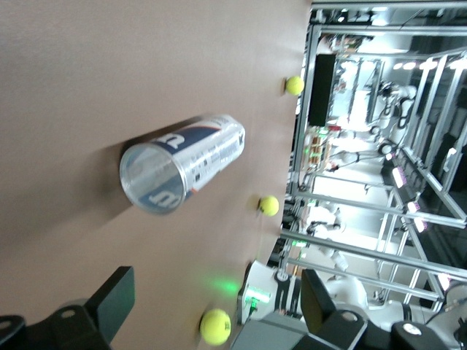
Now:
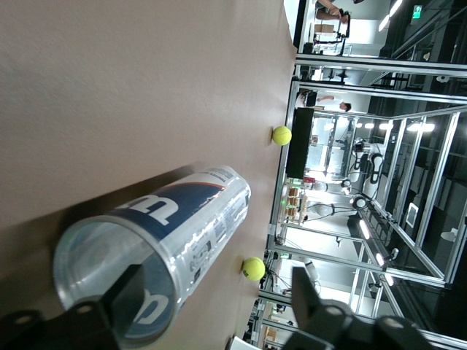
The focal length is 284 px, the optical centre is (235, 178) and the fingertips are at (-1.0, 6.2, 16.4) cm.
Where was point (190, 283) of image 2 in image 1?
[193, 180]
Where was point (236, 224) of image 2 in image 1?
[230, 155]
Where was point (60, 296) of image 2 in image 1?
[124, 188]
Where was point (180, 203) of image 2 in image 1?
[186, 138]
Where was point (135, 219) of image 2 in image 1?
[160, 145]
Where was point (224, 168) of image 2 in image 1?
[223, 116]
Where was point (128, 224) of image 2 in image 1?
[157, 147]
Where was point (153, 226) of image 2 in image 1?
[169, 148]
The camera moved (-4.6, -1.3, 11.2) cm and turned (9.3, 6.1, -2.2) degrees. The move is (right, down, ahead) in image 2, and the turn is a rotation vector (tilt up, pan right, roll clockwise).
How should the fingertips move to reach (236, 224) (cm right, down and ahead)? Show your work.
Match in image 1: (230, 155)
Lens distortion: small
Without the rotation = (230, 155) rotated by (-9.3, -6.1, 2.2) degrees = (200, 200)
Shift in x = 200 − 236 = -36 px
Pixels from centre = 200 − 235 = -35 px
Depth = (focal length × move right − pixels from centre × move ahead) / shift = (284 × (-4.6) − (-35) × 11.2) / (-36) = (-1306.4 − (-392)) / (-36) = -914.4 / (-36) = 25.4 cm
Right of the camera = (x − centre x) × depth / focal length = (236 − 235) × 25.4 / 284 = 0.1 cm
Down from the camera = (y − centre y) × depth / focal length = (224 − 178) × 25.4 / 284 = 4.1 cm
From the fingertips = (right, down, depth) − fingertips = (0.1, 4.1, 25.4) − (-1.0, 6.2, 16.4) = (1.1, -2.1, 9.0) cm
Is that point where the fingertips would close? no
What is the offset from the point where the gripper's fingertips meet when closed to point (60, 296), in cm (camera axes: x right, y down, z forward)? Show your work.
Match in image 1: (124, 188)
Lens distortion: small
Without the rotation = (124, 188) rotated by (-9.3, -6.1, 2.2) degrees = (84, 231)
Shift in y = 231 − 296 = -65 px
Pixels from centre = 231 − 178 = 53 px
Depth = (focal length × move down − pixels from centre × move ahead) / shift = (284 × (-1.3) − 53 × 11.2) / (-65) = (-369.2 − 593.6) / (-65) = -962.8 / (-65) = 14.8 cm
Right of the camera ≈ -9.2 cm
Down from the camera ≈ 6.3 cm
From the fingertips = (right, down, depth) − fingertips = (-9.2, 6.3, 14.8) − (-1.0, 6.2, 16.4) = (-8.2, 0.1, -1.6) cm
Is that point where the fingertips would close? no
